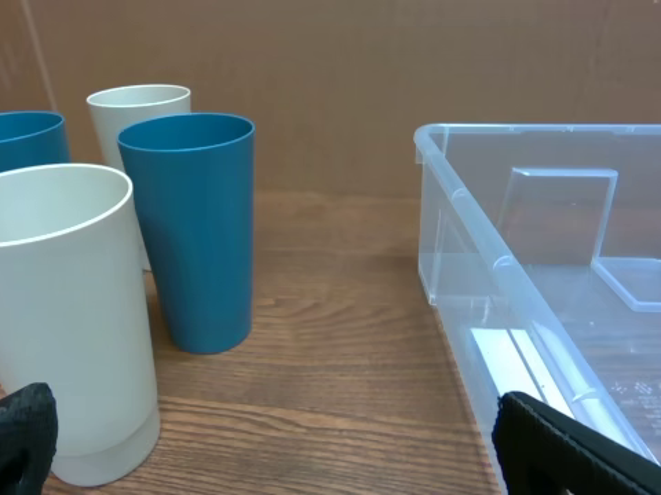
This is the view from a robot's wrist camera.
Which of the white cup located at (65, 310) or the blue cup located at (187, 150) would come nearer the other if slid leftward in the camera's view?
the blue cup
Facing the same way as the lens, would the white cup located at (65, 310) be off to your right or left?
left
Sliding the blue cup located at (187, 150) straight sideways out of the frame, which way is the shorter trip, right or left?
left
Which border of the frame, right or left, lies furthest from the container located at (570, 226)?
left
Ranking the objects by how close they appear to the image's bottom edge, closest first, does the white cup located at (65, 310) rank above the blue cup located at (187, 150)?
yes
